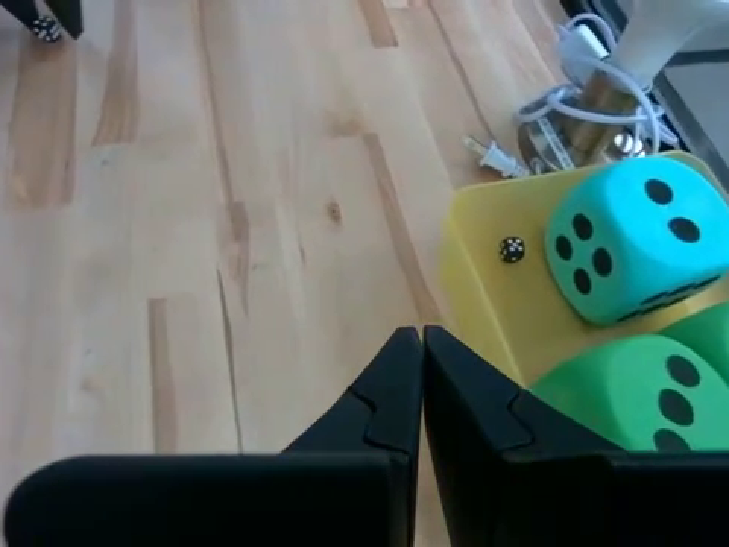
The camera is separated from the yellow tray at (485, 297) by 25.7 centimetres.
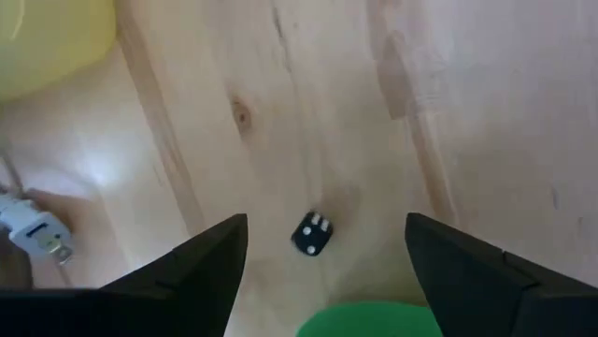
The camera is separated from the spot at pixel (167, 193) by 14.7 centimetres.
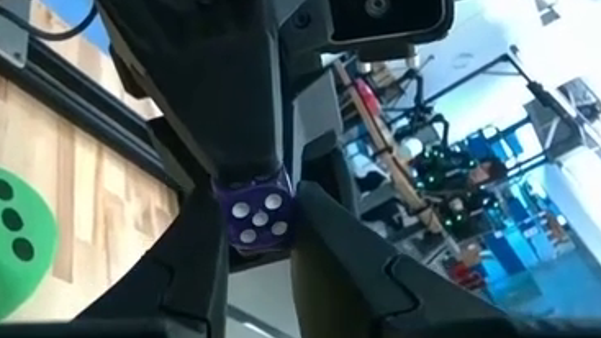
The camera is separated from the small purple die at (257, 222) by 10.1 centimetres.
